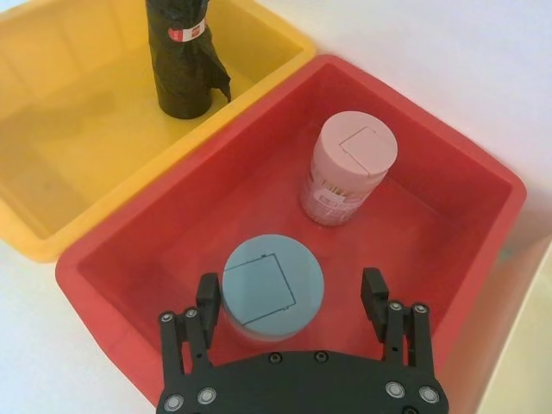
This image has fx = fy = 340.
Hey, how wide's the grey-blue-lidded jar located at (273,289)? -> about 4.9 centimetres
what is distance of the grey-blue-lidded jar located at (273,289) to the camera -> about 16.4 centimetres
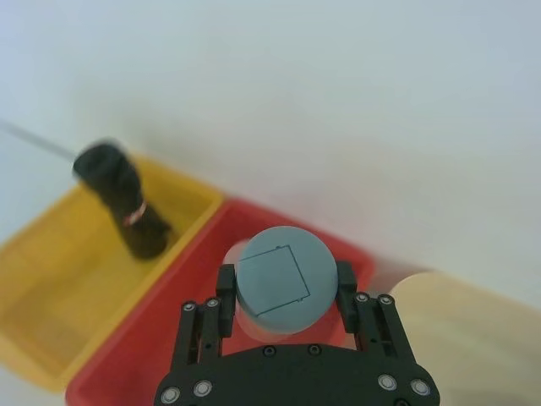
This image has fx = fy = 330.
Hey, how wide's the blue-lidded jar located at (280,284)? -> about 5.0 centimetres
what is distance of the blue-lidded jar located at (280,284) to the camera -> about 16.1 centimetres
